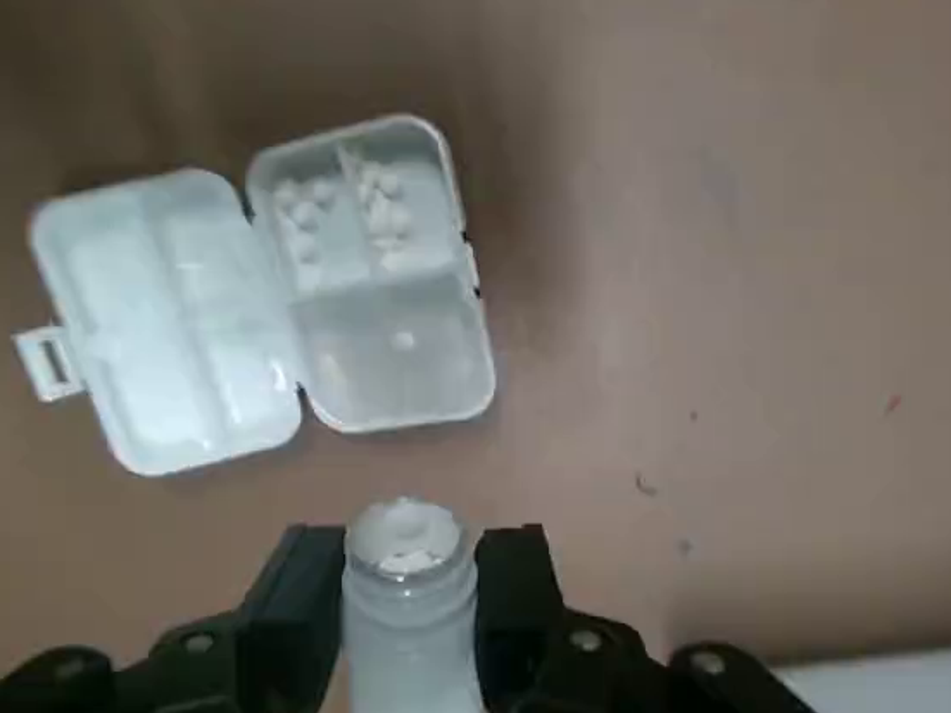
Which way along the image's horizontal axis does the bottle need to go to meet the white medicine box at column 201, row 313? Reply with left or right. -> left
Does the white medicine box at column 201, row 313 have a width larger than 220 mm? Yes or no? -> no
Is the bottle supposed to come closer to the camera or go farther from the camera to get to the white medicine box at column 201, row 313? -> farther
For moving the bottle to the white medicine box at column 201, row 313, state the direction in the image: up or down. -> up
